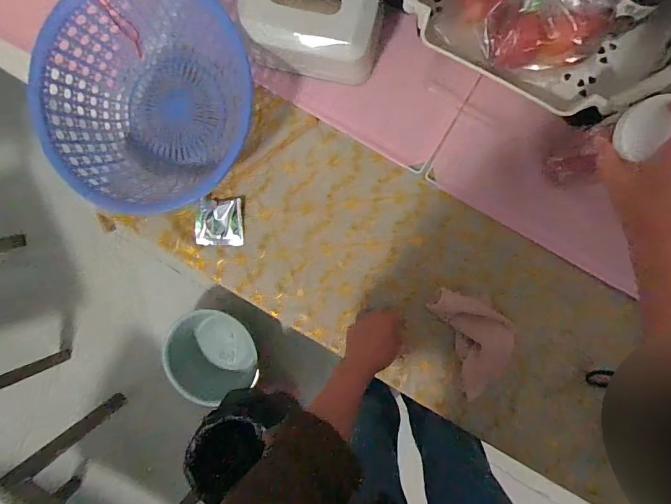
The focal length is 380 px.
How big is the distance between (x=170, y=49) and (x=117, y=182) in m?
0.220

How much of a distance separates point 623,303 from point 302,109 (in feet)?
1.727

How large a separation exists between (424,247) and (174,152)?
0.418 metres

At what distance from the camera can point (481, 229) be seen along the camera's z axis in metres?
0.572

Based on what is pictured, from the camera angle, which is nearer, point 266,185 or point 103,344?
point 266,185

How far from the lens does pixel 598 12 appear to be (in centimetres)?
40.7

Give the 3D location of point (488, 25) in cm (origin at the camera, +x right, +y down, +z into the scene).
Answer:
(17.8, -26.3, 44.7)

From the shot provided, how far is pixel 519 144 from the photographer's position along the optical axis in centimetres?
54.7

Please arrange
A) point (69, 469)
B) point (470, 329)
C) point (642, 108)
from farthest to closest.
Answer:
point (69, 469), point (470, 329), point (642, 108)

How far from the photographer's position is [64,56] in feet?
1.762

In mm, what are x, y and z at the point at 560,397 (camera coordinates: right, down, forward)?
(335, 217, 572)

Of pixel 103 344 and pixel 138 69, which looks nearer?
pixel 138 69

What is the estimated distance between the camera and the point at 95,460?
3.848 feet

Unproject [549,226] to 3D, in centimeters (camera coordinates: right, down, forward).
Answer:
(30.9, -3.7, 55.6)

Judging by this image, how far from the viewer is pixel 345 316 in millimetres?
607

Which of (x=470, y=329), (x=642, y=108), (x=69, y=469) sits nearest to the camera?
(x=642, y=108)

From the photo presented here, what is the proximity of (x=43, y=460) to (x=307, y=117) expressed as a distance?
1067mm

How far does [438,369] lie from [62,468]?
1064mm

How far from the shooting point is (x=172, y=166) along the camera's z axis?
1.954 feet

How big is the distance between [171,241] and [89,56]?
11.36 inches

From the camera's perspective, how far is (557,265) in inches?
21.71

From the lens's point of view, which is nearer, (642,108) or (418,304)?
(642,108)

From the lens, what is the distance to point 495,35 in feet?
1.468
